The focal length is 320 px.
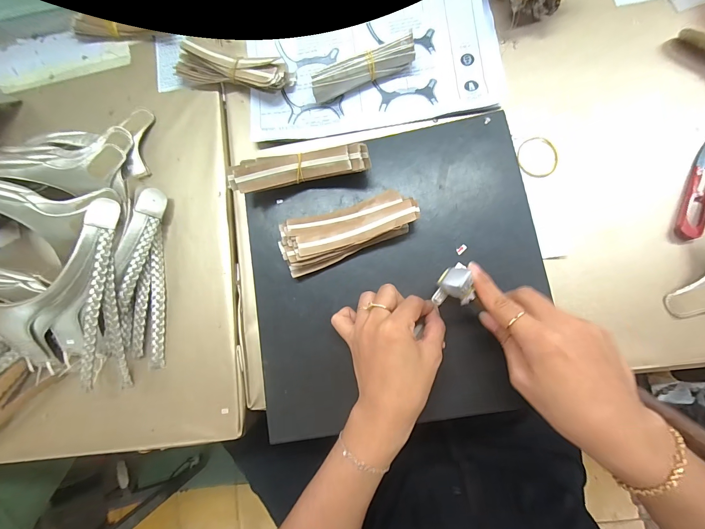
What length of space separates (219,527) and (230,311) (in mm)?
1049

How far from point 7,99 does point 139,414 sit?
0.451m

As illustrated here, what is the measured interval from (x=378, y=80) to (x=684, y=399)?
1019 mm

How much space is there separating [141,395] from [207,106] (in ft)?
1.172

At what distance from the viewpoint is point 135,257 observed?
1.165 feet

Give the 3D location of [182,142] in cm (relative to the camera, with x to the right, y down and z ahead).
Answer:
(-21.3, -15.4, 40.1)

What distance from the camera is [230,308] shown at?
36.8 cm

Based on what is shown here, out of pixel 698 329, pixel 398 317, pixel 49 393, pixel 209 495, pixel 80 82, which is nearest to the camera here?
pixel 398 317

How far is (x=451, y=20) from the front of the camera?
1.265 ft

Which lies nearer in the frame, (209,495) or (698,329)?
(698,329)

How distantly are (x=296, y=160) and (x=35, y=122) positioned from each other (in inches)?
15.00

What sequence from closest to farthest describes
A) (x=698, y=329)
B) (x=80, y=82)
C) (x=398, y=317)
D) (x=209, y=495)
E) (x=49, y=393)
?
1. (x=398, y=317)
2. (x=698, y=329)
3. (x=49, y=393)
4. (x=80, y=82)
5. (x=209, y=495)

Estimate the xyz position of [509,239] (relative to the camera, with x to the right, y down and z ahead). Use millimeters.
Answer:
(162, -26, 329)

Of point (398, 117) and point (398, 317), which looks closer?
point (398, 317)

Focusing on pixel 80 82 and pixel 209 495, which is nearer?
pixel 80 82

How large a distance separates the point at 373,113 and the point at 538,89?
19.3 centimetres

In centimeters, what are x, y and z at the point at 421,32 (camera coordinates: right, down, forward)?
(8.5, -28.4, 38.9)

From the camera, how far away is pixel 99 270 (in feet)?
1.102

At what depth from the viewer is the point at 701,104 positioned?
13.84 inches

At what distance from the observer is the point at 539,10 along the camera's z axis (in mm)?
370

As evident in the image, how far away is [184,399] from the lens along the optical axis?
0.355 metres

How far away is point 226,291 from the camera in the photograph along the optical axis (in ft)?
1.225

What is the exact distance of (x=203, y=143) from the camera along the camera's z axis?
1.312 feet
